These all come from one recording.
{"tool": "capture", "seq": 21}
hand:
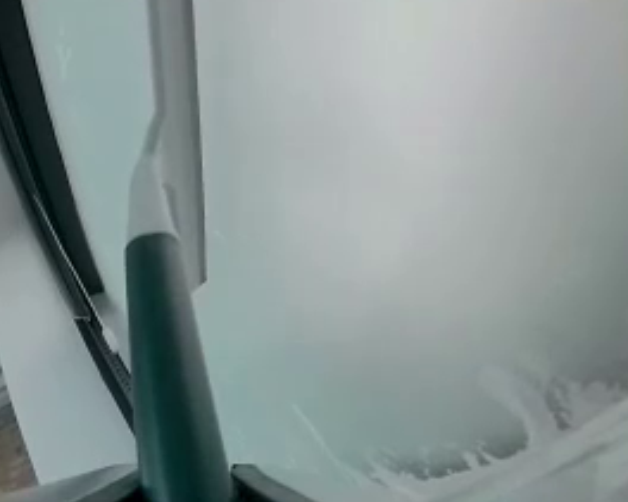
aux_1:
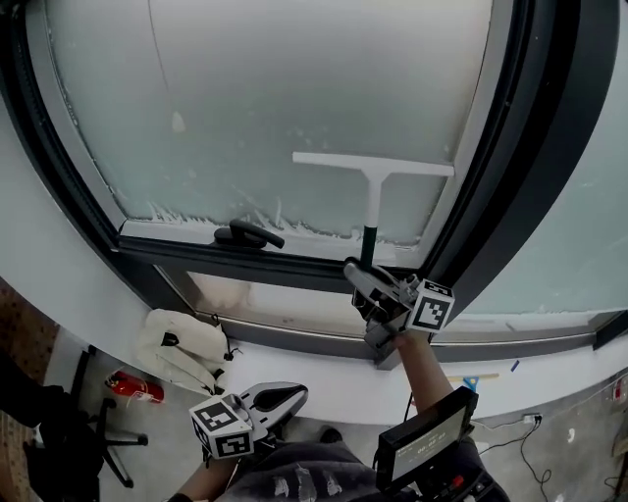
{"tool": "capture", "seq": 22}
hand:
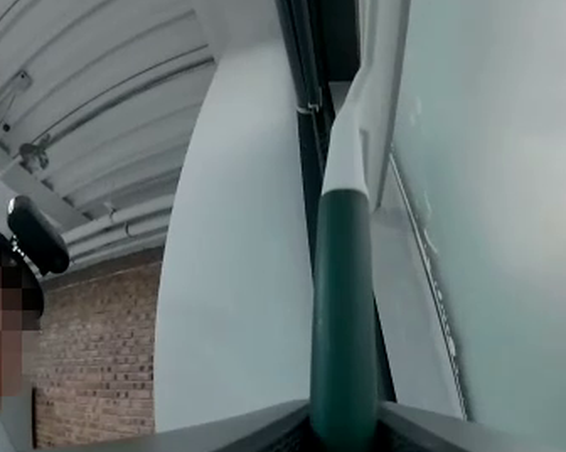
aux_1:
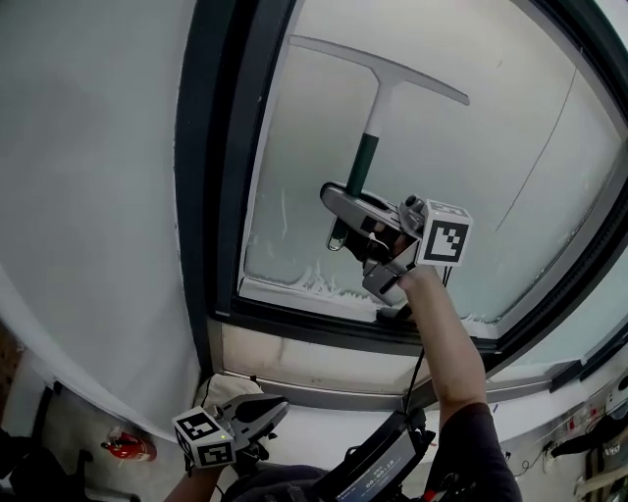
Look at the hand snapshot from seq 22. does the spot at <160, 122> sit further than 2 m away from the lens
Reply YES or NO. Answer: NO
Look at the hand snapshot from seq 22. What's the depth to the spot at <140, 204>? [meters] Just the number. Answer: 1.665
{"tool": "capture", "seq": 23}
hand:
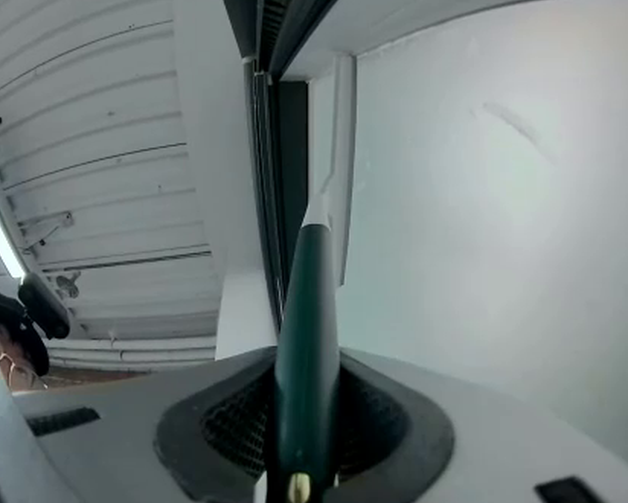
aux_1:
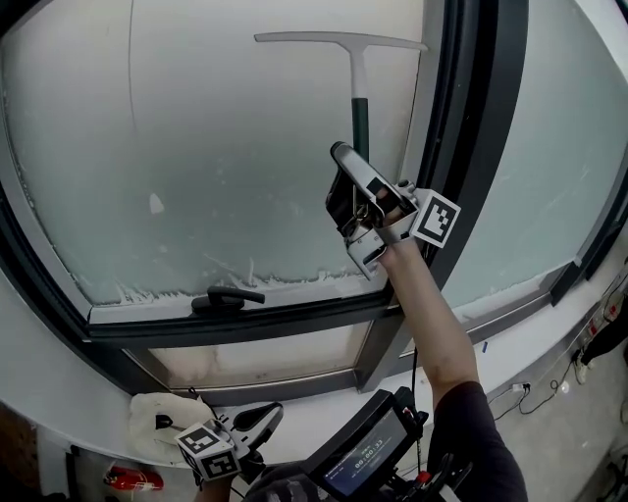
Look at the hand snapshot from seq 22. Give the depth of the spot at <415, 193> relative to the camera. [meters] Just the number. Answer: 0.232
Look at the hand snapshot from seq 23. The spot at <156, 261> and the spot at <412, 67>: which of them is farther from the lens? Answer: spot at <156, 261>
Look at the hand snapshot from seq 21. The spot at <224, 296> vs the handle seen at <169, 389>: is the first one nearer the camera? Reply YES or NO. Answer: NO
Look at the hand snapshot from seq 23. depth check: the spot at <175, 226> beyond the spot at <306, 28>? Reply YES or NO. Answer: YES
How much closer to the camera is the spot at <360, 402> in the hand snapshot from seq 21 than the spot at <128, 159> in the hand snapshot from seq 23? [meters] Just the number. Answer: 0.945
